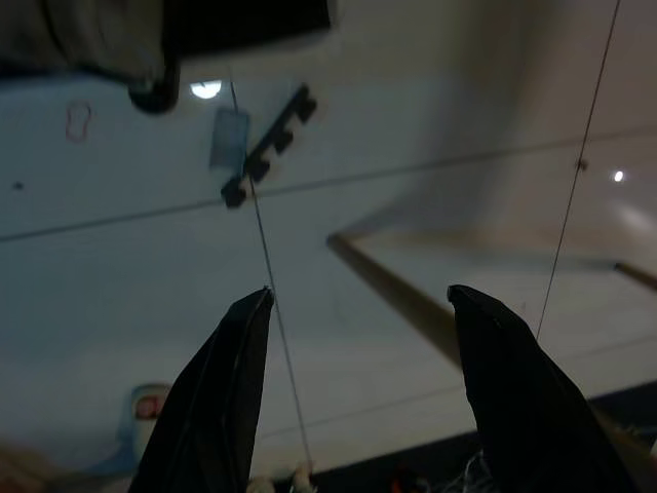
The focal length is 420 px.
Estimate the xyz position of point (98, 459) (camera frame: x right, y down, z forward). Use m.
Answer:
(-0.495, 0.467, 0.888)

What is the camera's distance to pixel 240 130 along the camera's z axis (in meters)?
0.63

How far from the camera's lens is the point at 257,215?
0.70 metres

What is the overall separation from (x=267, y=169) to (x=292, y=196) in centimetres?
6.3

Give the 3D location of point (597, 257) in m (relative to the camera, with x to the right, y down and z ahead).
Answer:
(0.582, 0.034, 0.895)

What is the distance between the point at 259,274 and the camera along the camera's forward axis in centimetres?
75.5

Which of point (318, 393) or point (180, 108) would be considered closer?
point (180, 108)

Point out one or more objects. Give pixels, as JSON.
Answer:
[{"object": "table leg", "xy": [394, 294]}]

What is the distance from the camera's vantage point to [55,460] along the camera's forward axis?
2.852 ft

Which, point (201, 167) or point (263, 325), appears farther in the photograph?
point (201, 167)

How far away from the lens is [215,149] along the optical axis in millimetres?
634

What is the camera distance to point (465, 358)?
10.5cm

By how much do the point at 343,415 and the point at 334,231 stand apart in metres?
0.49

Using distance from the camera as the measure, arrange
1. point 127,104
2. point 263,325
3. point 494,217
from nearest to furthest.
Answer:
point 263,325 → point 127,104 → point 494,217

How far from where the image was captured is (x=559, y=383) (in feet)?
0.26

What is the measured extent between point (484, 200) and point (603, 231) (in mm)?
291

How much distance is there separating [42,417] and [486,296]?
3.249 ft

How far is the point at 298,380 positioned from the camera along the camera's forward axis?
894 mm
